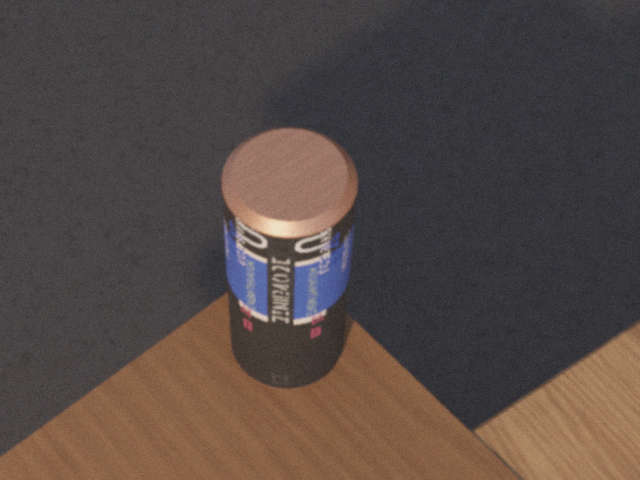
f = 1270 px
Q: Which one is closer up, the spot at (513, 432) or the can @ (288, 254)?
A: I'd say the can @ (288, 254).
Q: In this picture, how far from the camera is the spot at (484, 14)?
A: 1721 mm or so.
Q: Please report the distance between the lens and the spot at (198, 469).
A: Close to 565 mm.
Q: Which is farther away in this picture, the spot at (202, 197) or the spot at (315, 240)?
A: Probably the spot at (202, 197).
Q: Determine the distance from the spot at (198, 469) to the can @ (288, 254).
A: About 130 mm, straight-line.
